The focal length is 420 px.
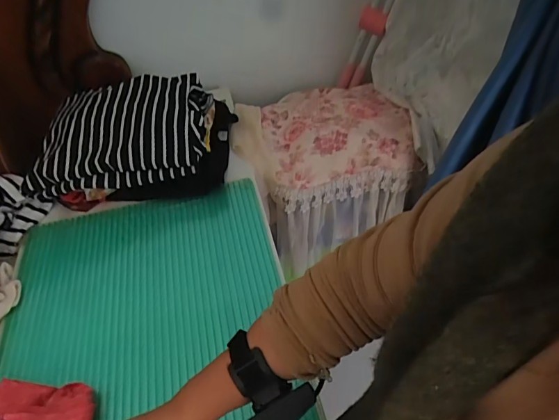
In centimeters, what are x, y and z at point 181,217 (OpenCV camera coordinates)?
(-18.1, 1.3, 77.4)

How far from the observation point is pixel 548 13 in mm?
547

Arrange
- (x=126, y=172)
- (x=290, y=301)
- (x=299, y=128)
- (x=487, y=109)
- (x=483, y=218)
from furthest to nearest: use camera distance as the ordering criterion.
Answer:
(x=299, y=128) → (x=126, y=172) → (x=487, y=109) → (x=290, y=301) → (x=483, y=218)

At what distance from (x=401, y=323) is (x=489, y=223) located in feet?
0.366

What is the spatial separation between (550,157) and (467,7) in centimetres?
71.1

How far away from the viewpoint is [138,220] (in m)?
0.786

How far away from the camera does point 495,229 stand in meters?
0.229

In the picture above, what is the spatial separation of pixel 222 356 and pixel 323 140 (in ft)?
1.859

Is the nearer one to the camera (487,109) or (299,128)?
(487,109)

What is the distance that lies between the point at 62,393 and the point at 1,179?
448 millimetres

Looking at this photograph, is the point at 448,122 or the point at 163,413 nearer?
the point at 163,413

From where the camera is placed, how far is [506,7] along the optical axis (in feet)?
2.558

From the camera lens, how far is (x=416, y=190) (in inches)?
36.82

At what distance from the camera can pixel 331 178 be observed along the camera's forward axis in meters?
0.873

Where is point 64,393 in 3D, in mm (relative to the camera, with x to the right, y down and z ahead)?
(-269, 230, 526)

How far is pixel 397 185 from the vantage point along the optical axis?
910mm

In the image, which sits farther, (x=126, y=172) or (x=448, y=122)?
(x=448, y=122)

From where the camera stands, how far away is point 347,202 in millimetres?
916

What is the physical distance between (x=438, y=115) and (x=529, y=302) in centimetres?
84.8

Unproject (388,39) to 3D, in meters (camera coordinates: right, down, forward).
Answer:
(0.268, -0.418, 1.036)

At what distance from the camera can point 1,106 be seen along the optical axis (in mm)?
978

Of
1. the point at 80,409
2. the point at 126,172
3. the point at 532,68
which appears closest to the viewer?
the point at 80,409

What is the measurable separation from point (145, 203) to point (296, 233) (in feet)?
1.085
